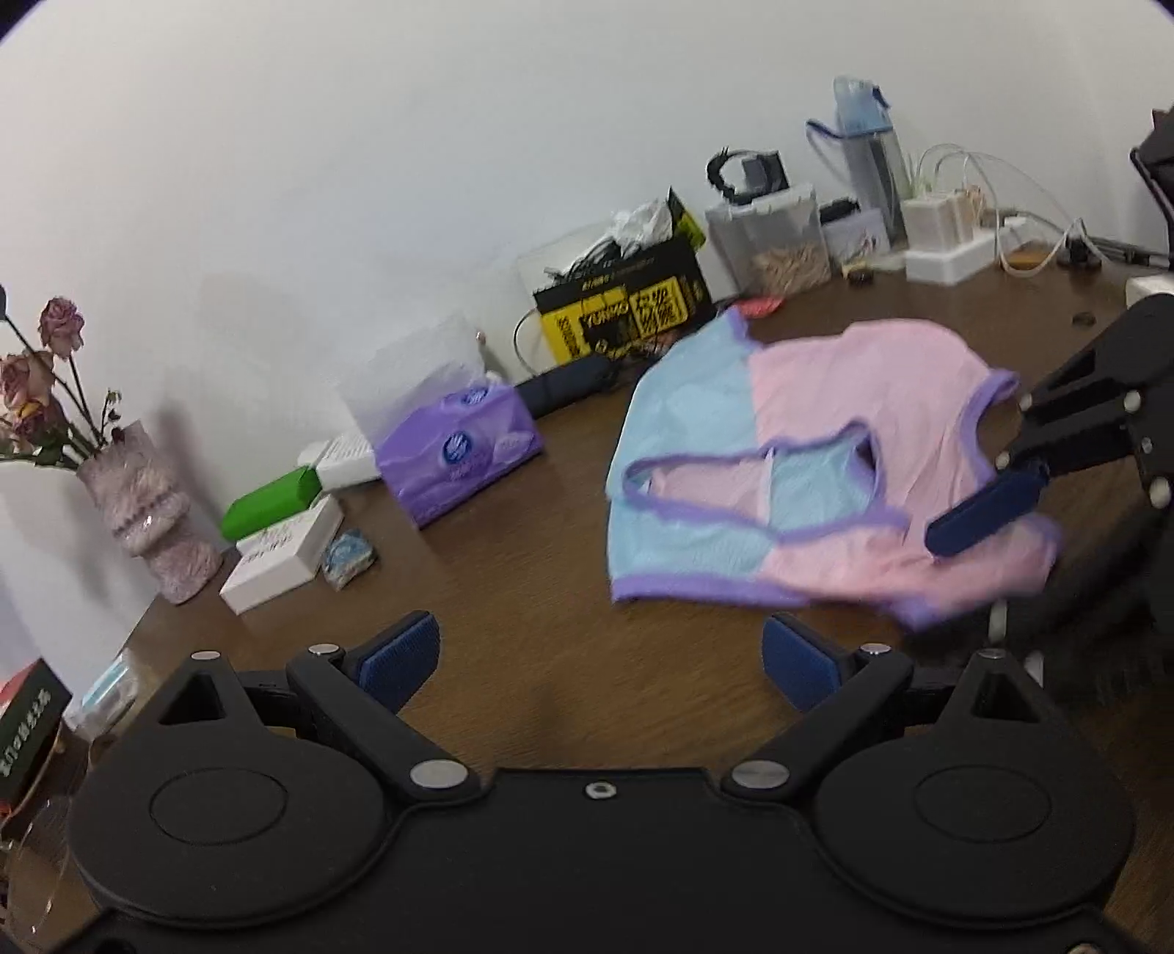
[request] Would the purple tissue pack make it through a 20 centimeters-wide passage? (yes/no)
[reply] Yes.
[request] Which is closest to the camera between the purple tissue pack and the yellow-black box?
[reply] The purple tissue pack.
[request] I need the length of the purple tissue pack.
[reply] Roughly 13.6 centimeters.
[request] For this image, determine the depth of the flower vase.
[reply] Roughly 51.8 centimeters.
